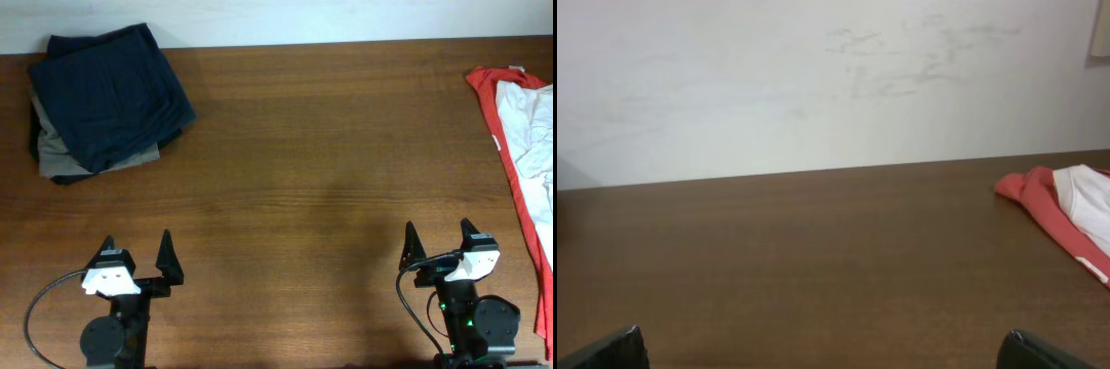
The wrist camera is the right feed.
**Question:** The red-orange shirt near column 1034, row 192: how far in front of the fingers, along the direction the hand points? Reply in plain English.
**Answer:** Measured along the approach axis, the fingertips are short of the red-orange shirt near column 1034, row 192 by 0.344 metres.

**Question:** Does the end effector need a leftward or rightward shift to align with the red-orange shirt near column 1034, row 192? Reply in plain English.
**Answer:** With the gripper as reference, the red-orange shirt near column 1034, row 192 sits to the right.

